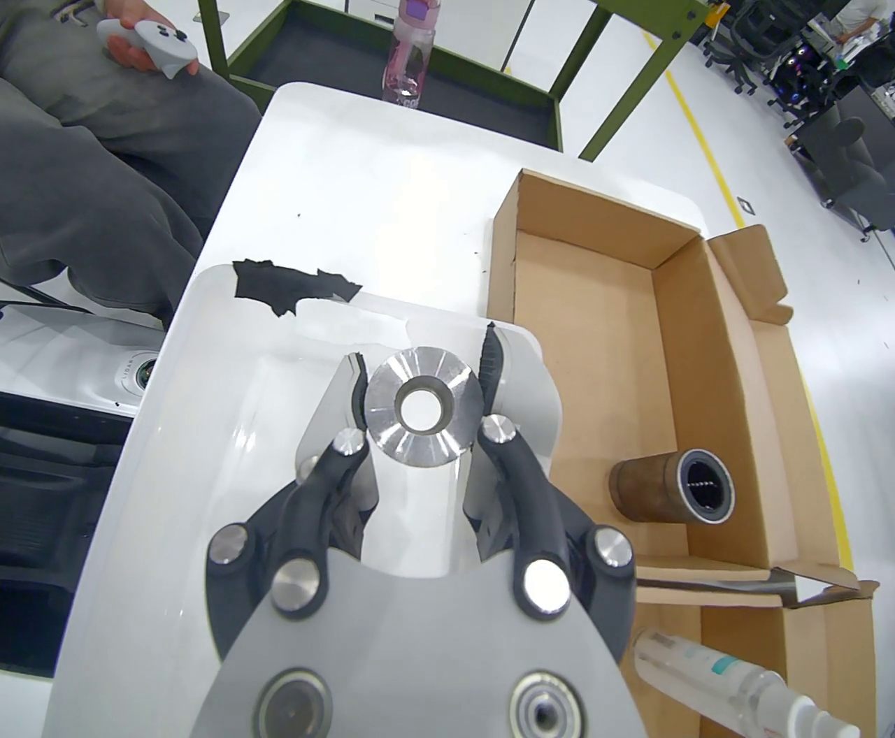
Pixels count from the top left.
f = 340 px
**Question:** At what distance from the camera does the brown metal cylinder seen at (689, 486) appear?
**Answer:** Around 0.241 m.

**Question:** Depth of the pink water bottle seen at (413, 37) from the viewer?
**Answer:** Roughly 0.549 m.

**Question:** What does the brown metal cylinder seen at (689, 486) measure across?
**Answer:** About 0.049 m, judging by the image.

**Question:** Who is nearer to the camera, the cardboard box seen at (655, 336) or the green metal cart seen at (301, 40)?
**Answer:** The cardboard box is closer to the camera.

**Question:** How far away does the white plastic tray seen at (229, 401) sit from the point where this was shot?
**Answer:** About 0.240 m from the camera.

